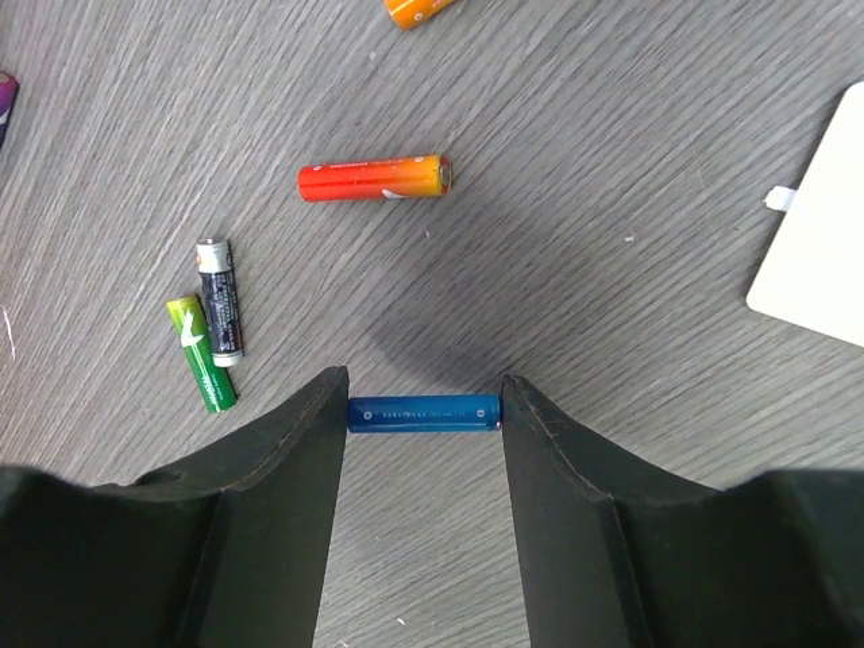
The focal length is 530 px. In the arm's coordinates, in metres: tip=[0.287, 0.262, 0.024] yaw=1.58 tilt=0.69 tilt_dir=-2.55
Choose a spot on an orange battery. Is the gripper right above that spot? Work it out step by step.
Orange battery: pixel (424, 176)
Going straight down, the gripper lands at: (424, 387)
Gap right in the picture ~ 0.000 m
Gap up in the picture ~ 0.058 m
Picture right, in the arm's axes = (cos(yaw), sin(yaw)) = (cos(1.58), sin(1.58)) = (-0.009, 1.000)
Picture up, in the arm's axes = (-sin(yaw), cos(yaw)) = (-1.000, -0.009)
Move = gap right * picture right + gap up * picture up = 0.000 * (-0.009, 1.000) + 0.058 * (-1.000, -0.009) = (-0.058, -0.001) m
Target = tip + move = (0.287, 0.262) + (-0.058, -0.001) = (0.229, 0.261) m
Length of the move = sqrt((-0.058)**2 + (-0.001)**2) = 0.058 m
Lined up (within 0.02 m)? 0.058 >= 0.02, so no
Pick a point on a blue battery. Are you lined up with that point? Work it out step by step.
Blue battery: pixel (466, 412)
Going straight down, the gripper lands at: (424, 387)
Gap right in the picture ~ 0.014 m
Gap up in the picture ~ -0.003 m
Picture right, in the arm's axes = (cos(yaw), sin(yaw)) = (cos(1.58), sin(1.58)) = (-0.009, 1.000)
Picture up, in the arm's axes = (-sin(yaw), cos(yaw)) = (-1.000, -0.009)
Move = gap right * picture right + gap up * picture up = 0.014 * (-0.009, 1.000) + (-0.003) * (-1.000, -0.009) = (0.003, 0.014) m
Target = tip + move = (0.287, 0.262) + (0.003, 0.014) = (0.290, 0.276) m
Length of the move = sqrt(0.003**2 + 0.014**2) = 0.014 m
Lined up (within 0.02 m)? 0.014 < 0.02, so yes
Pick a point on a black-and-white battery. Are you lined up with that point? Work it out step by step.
Black-and-white battery: pixel (213, 253)
Going straight down, the gripper lands at: (424, 387)
Gap right in the picture ~ -0.074 m
Gap up in the picture ~ 0.033 m
Picture right, in the arm's axes = (cos(yaw), sin(yaw)) = (cos(1.58), sin(1.58)) = (-0.009, 1.000)
Picture up, in the arm's axes = (-sin(yaw), cos(yaw)) = (-1.000, -0.009)
Move = gap right * picture right + gap up * picture up = -0.074 * (-0.009, 1.000) + 0.033 * (-1.000, -0.009) = (-0.032, -0.074) m
Target = tip + move = (0.287, 0.262) + (-0.032, -0.074) = (0.255, 0.188) m
Length of the move = sqrt((-0.032)**2 + (-0.074)**2) = 0.081 m
Lined up (within 0.02 m)? 0.081 >= 0.02, so no
